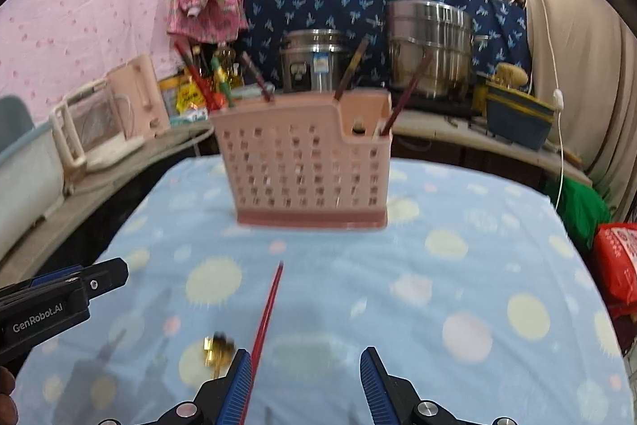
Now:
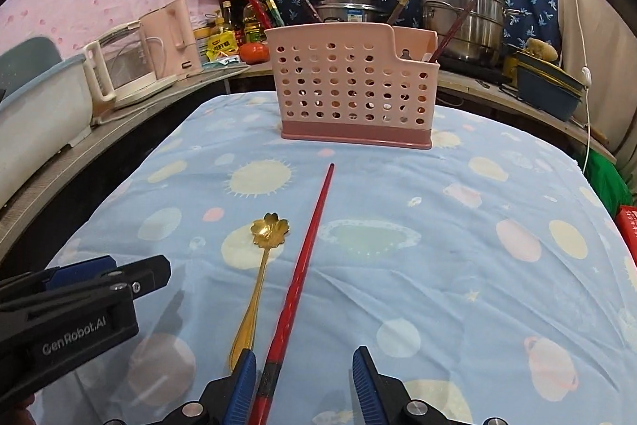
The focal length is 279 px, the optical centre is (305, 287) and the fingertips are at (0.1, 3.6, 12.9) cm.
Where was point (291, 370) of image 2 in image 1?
out of view
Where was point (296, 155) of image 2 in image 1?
[249, 251]
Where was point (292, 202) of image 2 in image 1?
[241, 313]
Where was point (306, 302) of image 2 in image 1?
out of view
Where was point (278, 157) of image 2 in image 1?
[231, 253]
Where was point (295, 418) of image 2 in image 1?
out of view
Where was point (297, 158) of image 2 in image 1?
[249, 255]
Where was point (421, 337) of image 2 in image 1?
out of view
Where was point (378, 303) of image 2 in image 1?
out of view
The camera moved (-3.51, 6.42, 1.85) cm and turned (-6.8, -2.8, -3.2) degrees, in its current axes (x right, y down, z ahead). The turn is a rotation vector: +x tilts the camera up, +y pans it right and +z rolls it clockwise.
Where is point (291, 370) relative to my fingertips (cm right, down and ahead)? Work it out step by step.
In image 1: out of view, so can't triangulate
Depth by eye ≈ 14.2 cm
Right of the camera ≈ -0.7 cm
Down from the camera ≈ 4.4 cm
Offset = (right, down, depth) - fingertips = (-0.7, 4.4, 14.2) - (0.1, 3.6, 12.9) = (-0.8, 0.8, 1.3) cm
Would the fingertips close on that exact spot? maybe
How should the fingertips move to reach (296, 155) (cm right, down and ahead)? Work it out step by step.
In image 1: (249, 251)
Lens distortion: too large to triangulate
Depth by eye ≈ 27.6 cm
Right of the camera ≈ -0.9 cm
Down from the camera ≈ -14.2 cm
Offset = (right, down, depth) - fingertips = (-0.9, -14.2, 27.6) - (0.1, 3.6, 12.9) = (-1.0, -17.8, 14.7) cm
Would the fingertips close on that exact spot? no
